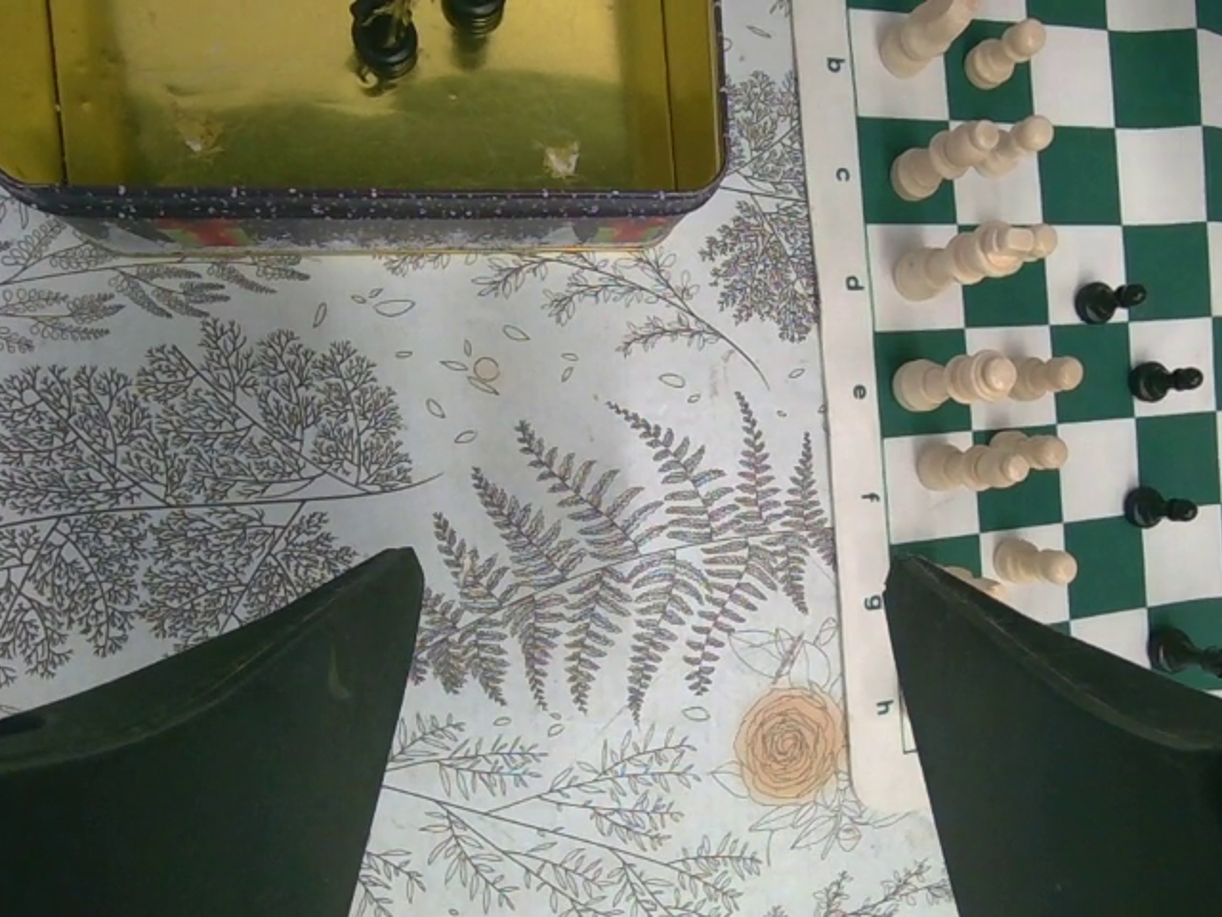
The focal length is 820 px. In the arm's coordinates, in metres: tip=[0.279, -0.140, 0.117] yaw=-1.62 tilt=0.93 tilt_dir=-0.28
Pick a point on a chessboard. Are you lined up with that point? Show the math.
Chessboard: pixel (1207, 190)
Where the gripper would land if it went straight down: (560, 534)
Error right in the picture ≈ 0.254 m
Error up in the picture ≈ 0.131 m
Picture right, in the arm's axes = (cos(yaw), sin(yaw)) = (cos(-1.62), sin(-1.62)) = (-0.049, -0.999)
Picture up, in the arm's axes = (-sin(yaw), cos(yaw)) = (0.999, -0.049)
Move = error right · picture right + error up · picture up = 0.254 · (-0.049, -0.999) + 0.131 · (0.999, -0.049) = (0.118, -0.260) m
New position = tip + move = (0.279, -0.140) + (0.118, -0.260) = (0.397, -0.400) m
Distance to move = √(0.118² + (-0.260)²) = 0.286 m
Lined up (within 0.02 m)? 0.286 ≥ 0.02, so no
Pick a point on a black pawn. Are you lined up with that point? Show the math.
Black pawn: pixel (1156, 381)
Where the gripper would land if it went straight down: (560, 534)
Error right in the picture ≈ 0.223 m
Error up in the picture ≈ 0.054 m
Picture right, in the arm's axes = (cos(yaw), sin(yaw)) = (cos(-1.62), sin(-1.62)) = (-0.049, -0.999)
Picture up, in the arm's axes = (-sin(yaw), cos(yaw)) = (0.999, -0.049)
Move = error right · picture right + error up · picture up = 0.223 · (-0.049, -0.999) + 0.054 · (0.999, -0.049) = (0.043, -0.225) m
New position = tip + move = (0.279, -0.140) + (0.043, -0.225) = (0.322, -0.365) m
Distance to move = √(0.043² + (-0.225)²) = 0.229 m
Lined up (within 0.02 m)? 0.229 ≥ 0.02, so no
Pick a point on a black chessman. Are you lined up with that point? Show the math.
Black chessman: pixel (1173, 654)
Where the gripper would land if it went straight down: (560, 534)
Error right in the picture ≈ 0.235 m
Error up in the picture ≈ -0.051 m
Picture right, in the arm's axes = (cos(yaw), sin(yaw)) = (cos(-1.62), sin(-1.62)) = (-0.049, -0.999)
Picture up, in the arm's axes = (-sin(yaw), cos(yaw)) = (0.999, -0.049)
Move = error right · picture right + error up · picture up = 0.235 · (-0.049, -0.999) + (-0.051) · (0.999, -0.049) = (-0.062, -0.232) m
New position = tip + move = (0.279, -0.140) + (-0.062, -0.232) = (0.217, -0.372) m
Distance to move = √((-0.062)² + (-0.232)²) = 0.240 m
Lined up (within 0.02 m)? 0.240 ≥ 0.02, so no
